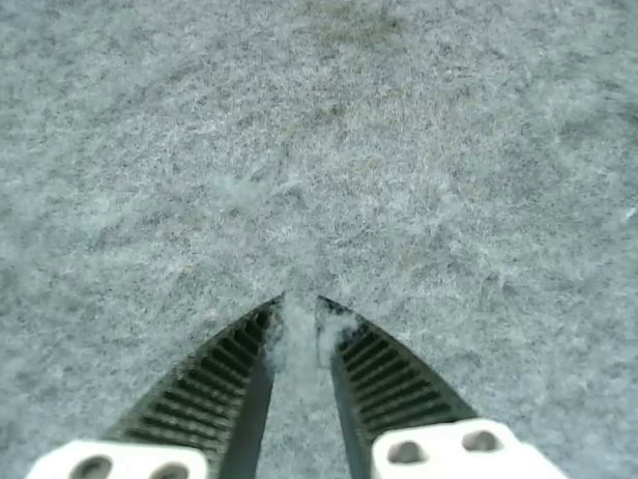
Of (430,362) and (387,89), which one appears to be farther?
(387,89)

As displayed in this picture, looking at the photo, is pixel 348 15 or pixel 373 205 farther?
pixel 348 15

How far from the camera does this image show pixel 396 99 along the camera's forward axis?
194mm

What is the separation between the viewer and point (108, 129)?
179mm

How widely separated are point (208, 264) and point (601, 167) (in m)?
0.159

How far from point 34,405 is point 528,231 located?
0.181 metres

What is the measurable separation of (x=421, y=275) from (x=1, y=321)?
144mm

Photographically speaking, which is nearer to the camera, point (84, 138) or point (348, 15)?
point (84, 138)

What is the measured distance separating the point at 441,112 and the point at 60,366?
168 millimetres

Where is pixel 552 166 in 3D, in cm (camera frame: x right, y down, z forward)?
(9.3, -2.9, 18.9)

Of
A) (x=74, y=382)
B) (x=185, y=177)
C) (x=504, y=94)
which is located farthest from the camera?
(x=504, y=94)

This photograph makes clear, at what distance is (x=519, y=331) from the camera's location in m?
0.166

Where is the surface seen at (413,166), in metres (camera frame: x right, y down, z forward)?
(0.037, -0.029, 0.184)

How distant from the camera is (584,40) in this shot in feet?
0.690

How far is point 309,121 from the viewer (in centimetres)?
18.7

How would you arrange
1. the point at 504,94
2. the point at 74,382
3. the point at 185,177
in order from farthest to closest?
the point at 504,94, the point at 185,177, the point at 74,382

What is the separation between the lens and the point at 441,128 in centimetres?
19.1

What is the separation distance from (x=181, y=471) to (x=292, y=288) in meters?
0.096

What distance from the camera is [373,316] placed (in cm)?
16.5

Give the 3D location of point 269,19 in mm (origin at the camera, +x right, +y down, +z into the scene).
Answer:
(-21, -95, 202)

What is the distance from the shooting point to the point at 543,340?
166 millimetres

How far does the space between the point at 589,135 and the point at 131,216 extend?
0.185 meters

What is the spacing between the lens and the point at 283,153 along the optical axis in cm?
18.2
